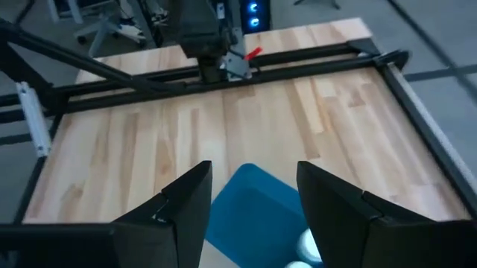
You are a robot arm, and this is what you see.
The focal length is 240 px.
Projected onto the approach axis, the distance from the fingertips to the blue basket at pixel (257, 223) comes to 21.5 cm.
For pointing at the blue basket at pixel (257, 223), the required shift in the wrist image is down.
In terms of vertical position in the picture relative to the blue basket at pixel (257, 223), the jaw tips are further up.
